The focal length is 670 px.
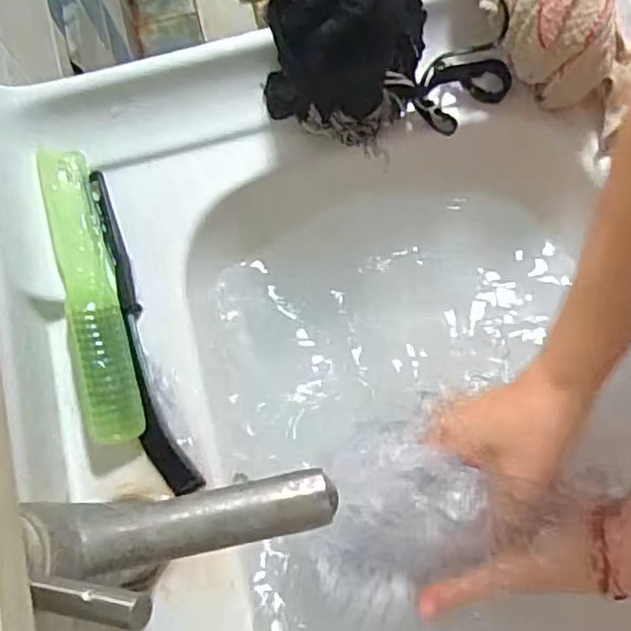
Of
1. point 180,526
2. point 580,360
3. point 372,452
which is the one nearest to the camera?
point 180,526

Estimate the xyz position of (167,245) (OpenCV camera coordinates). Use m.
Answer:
(-0.102, -0.049, 0.468)

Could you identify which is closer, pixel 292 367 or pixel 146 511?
pixel 146 511

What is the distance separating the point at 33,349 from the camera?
42.1 centimetres

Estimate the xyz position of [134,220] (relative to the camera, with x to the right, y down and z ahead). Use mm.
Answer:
(-125, -66, 468)

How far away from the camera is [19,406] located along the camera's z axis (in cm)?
39.7

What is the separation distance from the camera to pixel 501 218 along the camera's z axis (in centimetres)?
49.9

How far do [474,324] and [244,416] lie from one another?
0.585 ft

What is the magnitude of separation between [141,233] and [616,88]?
13.02 inches

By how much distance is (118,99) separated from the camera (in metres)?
0.468

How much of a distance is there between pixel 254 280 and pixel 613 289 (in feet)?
0.809

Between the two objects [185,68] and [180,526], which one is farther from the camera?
[185,68]

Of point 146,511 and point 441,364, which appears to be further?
point 441,364

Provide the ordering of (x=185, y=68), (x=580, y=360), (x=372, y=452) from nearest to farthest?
(x=580, y=360) → (x=372, y=452) → (x=185, y=68)

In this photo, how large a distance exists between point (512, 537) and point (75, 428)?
0.275m

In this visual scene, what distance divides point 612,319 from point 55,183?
0.363 m

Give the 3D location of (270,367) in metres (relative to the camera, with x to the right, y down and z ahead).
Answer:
(-0.032, 0.038, 0.484)

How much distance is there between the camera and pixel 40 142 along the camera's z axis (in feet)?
1.513

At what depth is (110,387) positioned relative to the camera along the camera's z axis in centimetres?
42.3

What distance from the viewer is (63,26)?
78.5cm

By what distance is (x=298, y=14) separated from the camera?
0.379 metres

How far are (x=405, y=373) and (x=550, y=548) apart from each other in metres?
0.149

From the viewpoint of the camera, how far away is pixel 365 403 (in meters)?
0.475
